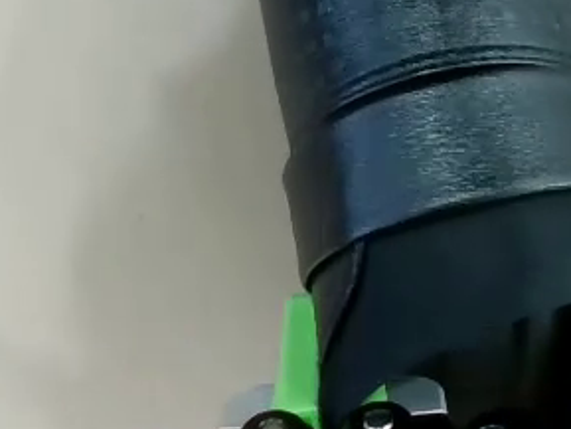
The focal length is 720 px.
Let me know the depth of pixel column 40, row 426. Answer in mm. -> Relative to the camera, pixel column 40, row 426 sits at a depth of 228mm.
How far does the camera sit from pixel column 374, row 204? Answer in mm. -> The range from the camera to pixel column 374, row 204 is 107mm.
Which is the far one, pixel column 516, row 301 or pixel column 275, row 212? -> In this photo, of pixel column 516, row 301 and pixel column 275, row 212, the more distant one is pixel column 275, row 212.
